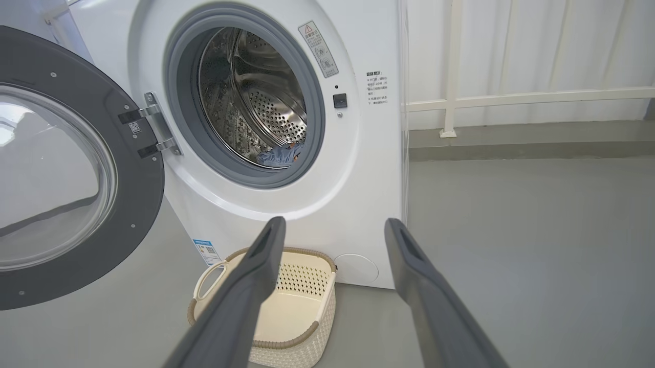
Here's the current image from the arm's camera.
Estimate the distance between the camera and the spot at (211, 32). I need it in mm. Tell me briefly. Approximately 465 mm.
What is the depth value of the spot at (104, 329), in mm? Tell me briefly. That's 661 mm.
Work out how far the spot at (517, 316) is from the spot at (383, 212). I need it in mm. Tell me briefly. Best guess: 358 mm.
what is distance of the spot at (517, 316) to the camera
I need it in mm. Tell me briefly. It's roughly 503 mm from the lens.
Which lies at a shorter distance from the camera: the spot at (239, 239) or the spot at (383, 212)? Tell me briefly. The spot at (383, 212).
what is distance of the spot at (363, 195) to the camera
I need it in mm. Tell me briefly. Estimated at 475 mm.
If I drew a straight line from the spot at (104, 329) to the spot at (363, 195), how long would it be, in mm? Tell me briefly. Straight line: 805 mm.
